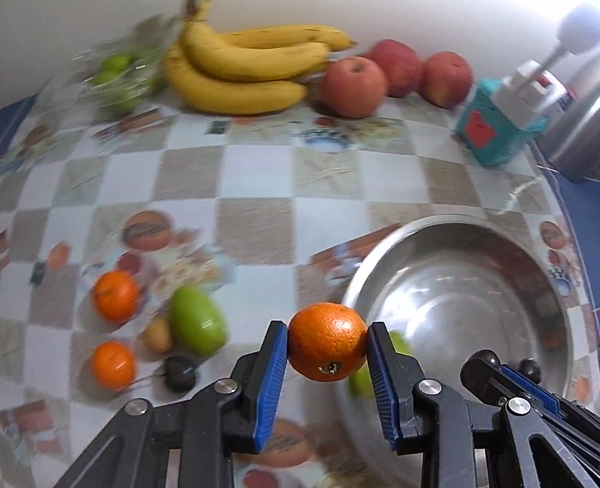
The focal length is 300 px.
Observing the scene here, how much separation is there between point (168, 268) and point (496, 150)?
13.94 inches

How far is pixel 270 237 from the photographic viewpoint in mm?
244

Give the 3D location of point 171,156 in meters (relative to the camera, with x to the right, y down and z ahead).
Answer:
(-0.128, -0.086, 0.272)

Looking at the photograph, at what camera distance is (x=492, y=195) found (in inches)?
11.24

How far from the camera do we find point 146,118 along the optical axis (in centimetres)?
30.0

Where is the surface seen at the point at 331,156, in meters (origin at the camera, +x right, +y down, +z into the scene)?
(0.030, -0.085, 0.285)

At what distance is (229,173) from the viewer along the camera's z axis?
0.27 metres

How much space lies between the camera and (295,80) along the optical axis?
11.72 inches

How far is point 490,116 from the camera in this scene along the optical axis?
10.26 inches

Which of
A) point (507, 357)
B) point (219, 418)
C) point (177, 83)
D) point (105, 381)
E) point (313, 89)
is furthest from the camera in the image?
point (313, 89)

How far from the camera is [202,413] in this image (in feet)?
0.22

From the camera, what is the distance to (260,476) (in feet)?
0.55

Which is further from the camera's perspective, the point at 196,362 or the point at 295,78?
the point at 295,78

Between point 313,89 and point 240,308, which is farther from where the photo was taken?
point 313,89

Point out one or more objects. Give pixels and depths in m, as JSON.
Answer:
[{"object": "dark plum", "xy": [181, 372], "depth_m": 0.180}, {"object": "small brown fruit", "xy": [156, 335], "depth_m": 0.187}, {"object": "green mango", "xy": [196, 321], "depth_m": 0.183}, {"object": "teal box", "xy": [498, 131], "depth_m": 0.261}, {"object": "steel bowl", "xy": [460, 247], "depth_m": 0.241}]

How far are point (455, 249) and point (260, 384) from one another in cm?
22.1

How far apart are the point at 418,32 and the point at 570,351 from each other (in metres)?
0.43

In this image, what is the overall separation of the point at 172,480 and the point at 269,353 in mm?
170
